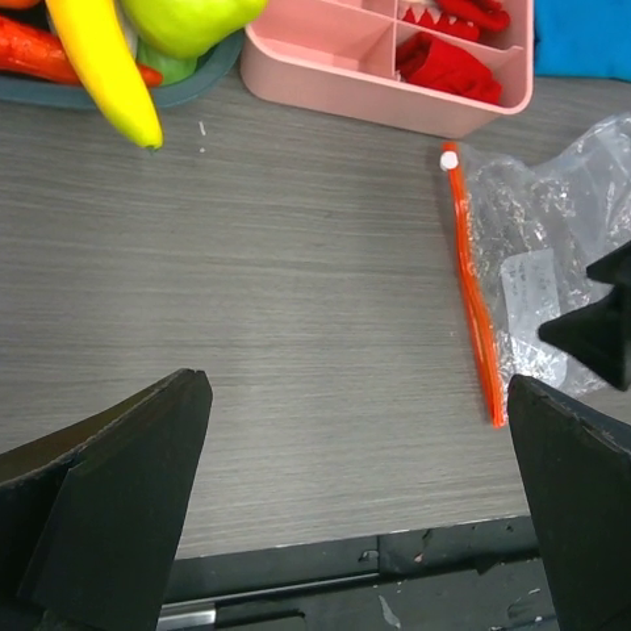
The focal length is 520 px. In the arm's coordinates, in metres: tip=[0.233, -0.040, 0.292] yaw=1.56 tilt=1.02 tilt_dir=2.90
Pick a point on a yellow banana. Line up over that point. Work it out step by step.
Yellow banana: at (87, 25)
Spot straight below the gripper: (235, 376)
Error right in the image ≈ -0.098 m
Error up in the image ≈ 0.190 m
Image right, in the arm's axes = (cos(yaw), sin(yaw)) = (cos(1.56), sin(1.56)) = (0.011, 1.000)
Image up, in the arm's axes = (-sin(yaw), cos(yaw)) = (-1.000, 0.011)
Move = error right × image right + error up × image up = -0.098 × (0.011, 1.000) + 0.190 × (-1.000, 0.011) = (-0.191, -0.096) m
Goal = tip + move = (0.233, -0.040) + (-0.191, -0.096) = (0.042, -0.136) m
Distance to move = √((-0.191)² + (-0.096)²) = 0.214 m
Lined up before the move (within 0.02 m)? 0.214 ≥ 0.02, so no
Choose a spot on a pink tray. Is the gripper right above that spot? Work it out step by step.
Pink tray: at (345, 53)
Spot straight below the gripper: (235, 376)
Error right in the image ≈ 0.084 m
Error up in the image ≈ 0.278 m
Image right, in the arm's axes = (cos(yaw), sin(yaw)) = (cos(1.56), sin(1.56)) = (0.011, 1.000)
Image up, in the arm's axes = (-sin(yaw), cos(yaw)) = (-1.000, 0.011)
Move = error right × image right + error up × image up = 0.084 × (0.011, 1.000) + 0.278 × (-1.000, 0.011) = (-0.277, 0.087) m
Goal = tip + move = (0.233, -0.040) + (-0.277, 0.087) = (-0.044, 0.047) m
Distance to move = √((-0.277)² + 0.087²) = 0.290 m
Lined up (within 0.02 m)? 0.290 ≥ 0.02, so no
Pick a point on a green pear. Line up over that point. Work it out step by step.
Green pear: at (180, 26)
Spot straight below the gripper: (235, 376)
Error right in the image ≈ -0.050 m
Error up in the image ≈ 0.210 m
Image right, in the arm's axes = (cos(yaw), sin(yaw)) = (cos(1.56), sin(1.56)) = (0.011, 1.000)
Image up, in the arm's axes = (-sin(yaw), cos(yaw)) = (-1.000, 0.011)
Move = error right × image right + error up × image up = -0.050 × (0.011, 1.000) + 0.210 × (-1.000, 0.011) = (-0.211, -0.048) m
Goal = tip + move = (0.233, -0.040) + (-0.211, -0.048) = (0.022, -0.088) m
Distance to move = √((-0.211)² + (-0.048)²) = 0.216 m
Lined up before the move (within 0.02 m)? 0.216 ≥ 0.02, so no
